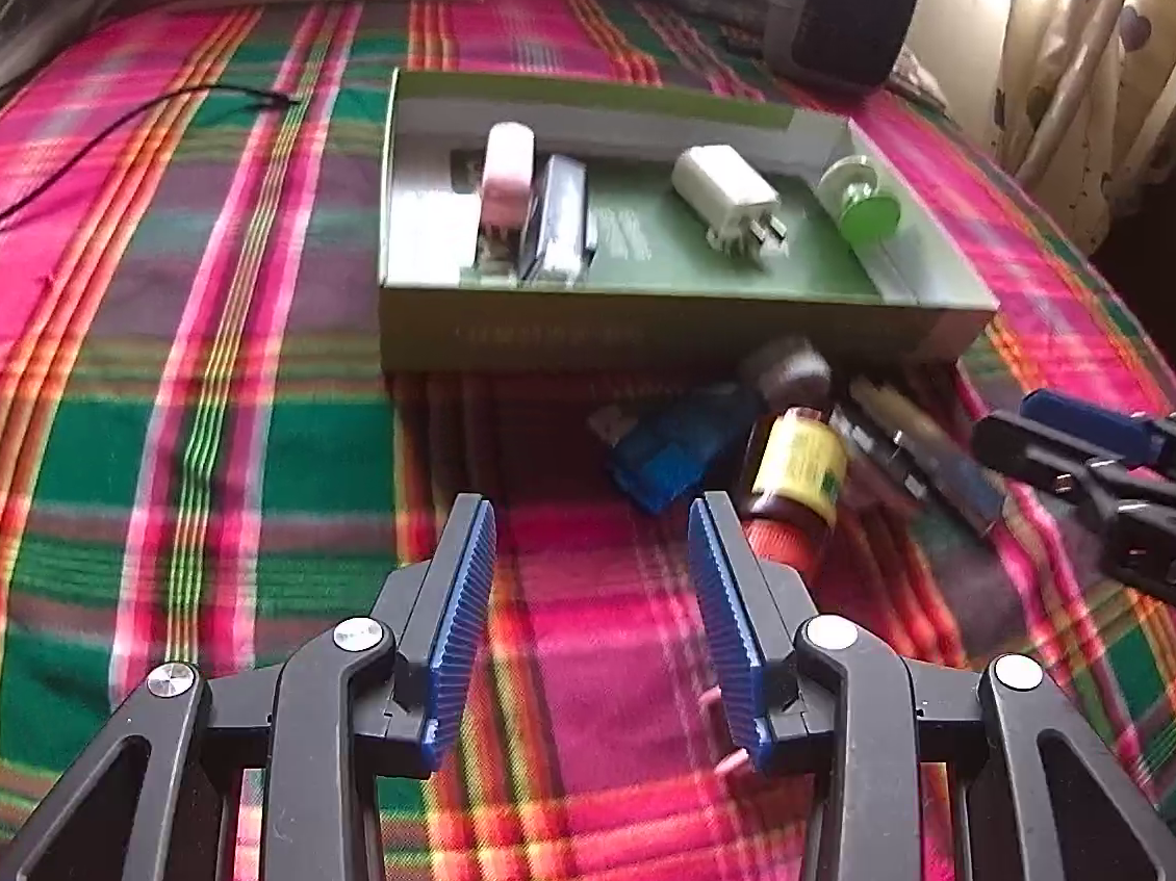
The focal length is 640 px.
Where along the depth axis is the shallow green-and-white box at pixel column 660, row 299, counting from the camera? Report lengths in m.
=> 0.185 metres
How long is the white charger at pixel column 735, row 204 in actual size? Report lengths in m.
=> 0.055 metres
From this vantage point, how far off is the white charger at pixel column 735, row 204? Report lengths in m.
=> 0.258 metres
